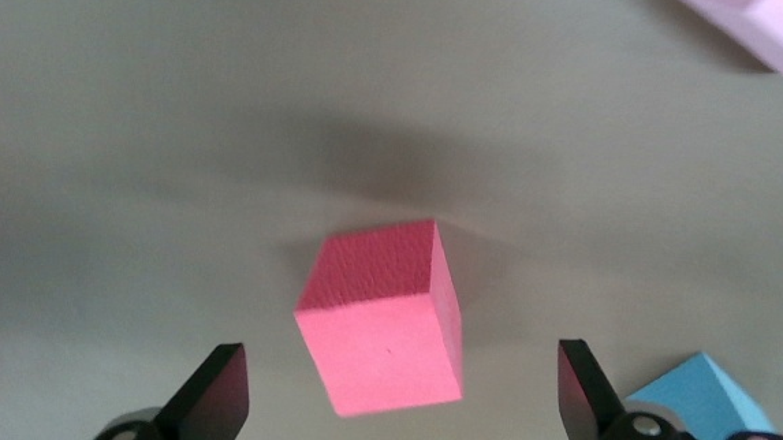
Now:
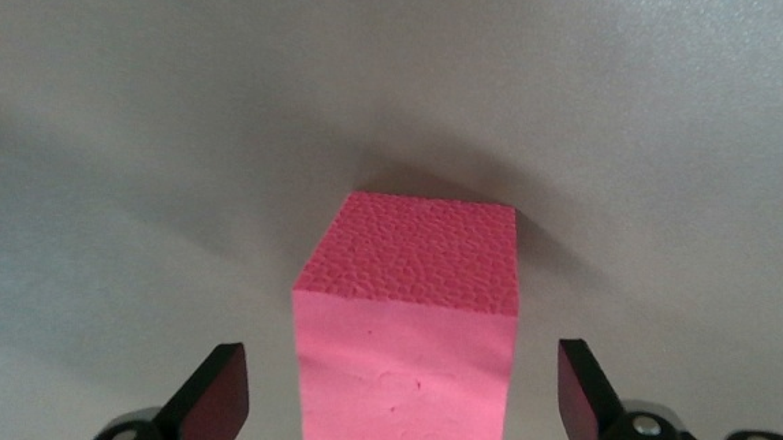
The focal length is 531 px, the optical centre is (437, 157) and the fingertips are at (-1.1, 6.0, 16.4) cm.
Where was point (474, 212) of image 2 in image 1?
[407, 231]
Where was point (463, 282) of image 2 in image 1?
[398, 280]
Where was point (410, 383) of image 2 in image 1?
[384, 352]
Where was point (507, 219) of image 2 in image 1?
[429, 230]
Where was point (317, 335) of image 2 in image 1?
[317, 336]
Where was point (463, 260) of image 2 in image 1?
[398, 266]
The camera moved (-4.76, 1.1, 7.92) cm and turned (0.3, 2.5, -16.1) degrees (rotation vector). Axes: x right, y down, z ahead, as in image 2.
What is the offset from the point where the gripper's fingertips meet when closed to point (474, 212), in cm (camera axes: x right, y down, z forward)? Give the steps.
In image 1: (407, 231)
Lens distortion: small
Corrected for the turn = (407, 231) rotated by (-0.3, -2.5, 16.1) degrees = (364, 220)
Shift in x = 364 − 474 = -110 px
Pixels from centre = 364 − 437 = -73 px
Depth = (focal length × move right − pixels from centre × move ahead) / shift = (531 × (-4.76) − (-73) × 7.92) / (-110) = (-2527.56 − (-578.16)) / (-110) = -1949.4 / (-110) = 17.7 cm
Right of the camera = (x − centre x) × depth / focal length = (474 − 437) × 17.7 / 531 = 1.2 cm
Down from the camera = (y − centre y) × depth / focal length = (212 − 157) × 17.7 / 531 = 1.8 cm
Offset = (right, down, depth) − fingertips = (1.2, 1.8, 17.7) − (-1.1, 6.0, 16.4) = (2.3, -4.2, 1.3) cm
Between the fingers? no
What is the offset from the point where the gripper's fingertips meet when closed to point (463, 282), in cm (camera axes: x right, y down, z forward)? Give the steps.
In image 1: (398, 280)
Lens distortion: small
Corrected for the turn = (398, 280) rotated by (-0.3, -2.5, 16.1) degrees = (342, 265)
Shift in x = 342 − 463 = -121 px
Pixels from centre = 342 − 437 = -95 px
Depth = (focal length × move right − pixels from centre × move ahead) / shift = (531 × (-4.76) − (-95) × 7.92) / (-121) = (-2527.56 − (-752.4)) / (-121) = -1775.16 / (-121) = 14.7 cm
Right of the camera = (x − centre x) × depth / focal length = (463 − 437) × 14.7 / 531 = 0.7 cm
Down from the camera = (y − centre y) × depth / focal length = (282 − 157) × 14.7 / 531 = 3.5 cm
Offset = (right, down, depth) − fingertips = (0.7, 3.5, 14.7) − (-1.1, 6.0, 16.4) = (1.8, -2.5, -1.7) cm
Between the fingers? no
